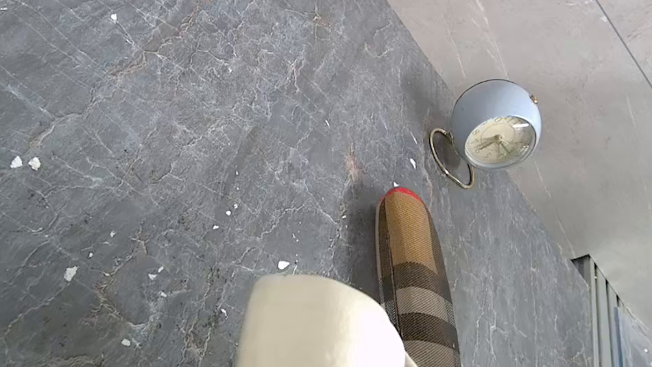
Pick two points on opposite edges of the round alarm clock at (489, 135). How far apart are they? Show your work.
True size ≈ 8.9 cm
Edges: (454, 106), (520, 161)
Apparent size = √((520 - 454)² + (161 - 106)²) = 86 px
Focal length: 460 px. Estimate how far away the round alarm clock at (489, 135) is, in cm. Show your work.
Distance = focal length · true size / apparent size = 460 · 8.9 / 86 = 47.6 cm
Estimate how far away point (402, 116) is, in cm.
48.0
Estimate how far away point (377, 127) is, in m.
0.44
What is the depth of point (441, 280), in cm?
33.3
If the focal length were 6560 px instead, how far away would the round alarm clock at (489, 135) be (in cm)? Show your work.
Distance = focal length · true size / apparent size = 6560 · 8.9 / 86 = 678.9 cm
